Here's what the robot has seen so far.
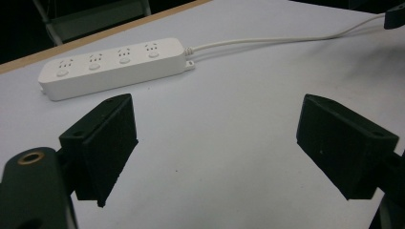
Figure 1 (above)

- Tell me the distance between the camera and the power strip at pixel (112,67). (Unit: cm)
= 28.9
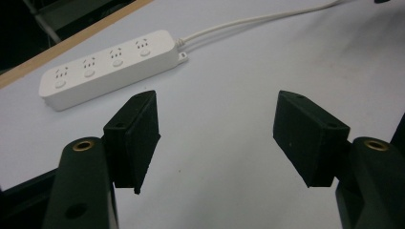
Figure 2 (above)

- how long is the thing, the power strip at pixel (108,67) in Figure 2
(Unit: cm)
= 20.2
